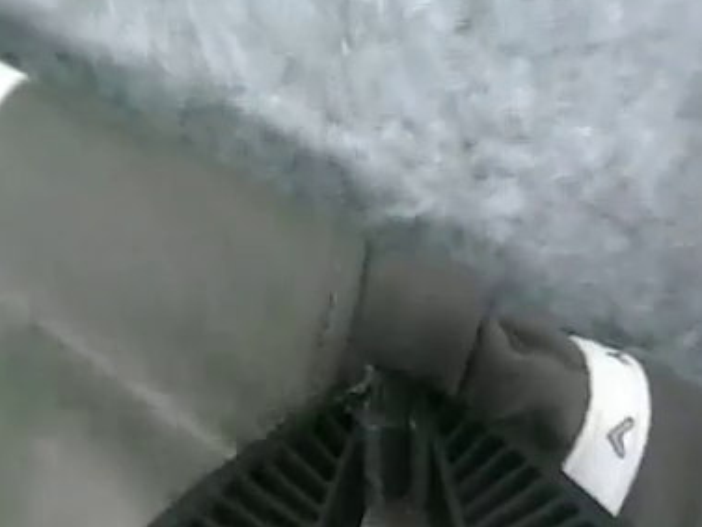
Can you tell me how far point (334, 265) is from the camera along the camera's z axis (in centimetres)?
12.0

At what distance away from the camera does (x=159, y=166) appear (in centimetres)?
11.7

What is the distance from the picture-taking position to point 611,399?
117 millimetres

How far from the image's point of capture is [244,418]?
12.4 cm

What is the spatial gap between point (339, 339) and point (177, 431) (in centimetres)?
2.7

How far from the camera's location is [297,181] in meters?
0.13

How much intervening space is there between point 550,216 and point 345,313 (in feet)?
0.11

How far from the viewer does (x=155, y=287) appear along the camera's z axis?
12.0 centimetres

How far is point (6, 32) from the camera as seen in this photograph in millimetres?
122

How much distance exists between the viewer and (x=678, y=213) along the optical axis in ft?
0.41

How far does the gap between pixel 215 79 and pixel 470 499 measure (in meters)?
0.07

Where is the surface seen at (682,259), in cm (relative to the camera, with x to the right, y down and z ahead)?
(5.2, -0.1, 12.7)

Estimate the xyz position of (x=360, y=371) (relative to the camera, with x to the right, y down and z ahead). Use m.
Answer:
(0.001, 0.016, 0.123)

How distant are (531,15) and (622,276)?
0.04 m

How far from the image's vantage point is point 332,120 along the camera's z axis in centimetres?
12.4

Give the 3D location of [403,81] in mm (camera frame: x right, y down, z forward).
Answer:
(8, -27, 122)

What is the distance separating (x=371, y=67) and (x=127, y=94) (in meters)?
0.04
